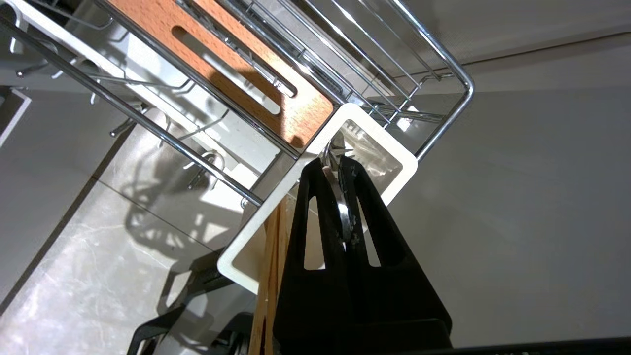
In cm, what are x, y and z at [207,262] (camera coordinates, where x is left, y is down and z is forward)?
(29.1, 22.4, 86.5)

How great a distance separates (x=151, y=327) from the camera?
0.620 metres

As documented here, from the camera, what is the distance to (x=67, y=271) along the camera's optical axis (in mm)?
810

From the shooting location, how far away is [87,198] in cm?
79.7

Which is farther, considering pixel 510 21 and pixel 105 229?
pixel 105 229

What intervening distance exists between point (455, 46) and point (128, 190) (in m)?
0.797

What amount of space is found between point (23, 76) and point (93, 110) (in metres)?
0.199

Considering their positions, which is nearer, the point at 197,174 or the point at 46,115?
the point at 46,115

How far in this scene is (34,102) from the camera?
347 mm

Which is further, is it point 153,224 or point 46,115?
point 153,224

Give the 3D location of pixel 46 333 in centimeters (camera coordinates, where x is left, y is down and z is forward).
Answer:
(68.7, 39.5, 81.6)

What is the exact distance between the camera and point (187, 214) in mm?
852

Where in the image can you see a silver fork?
(341, 207)

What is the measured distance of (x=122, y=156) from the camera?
79.7cm

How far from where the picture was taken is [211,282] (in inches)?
25.19

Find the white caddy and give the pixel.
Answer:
(389, 143)

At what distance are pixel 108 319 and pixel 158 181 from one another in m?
0.395

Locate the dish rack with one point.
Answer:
(443, 63)

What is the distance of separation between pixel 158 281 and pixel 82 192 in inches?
11.67

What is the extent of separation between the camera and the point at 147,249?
84.3 centimetres
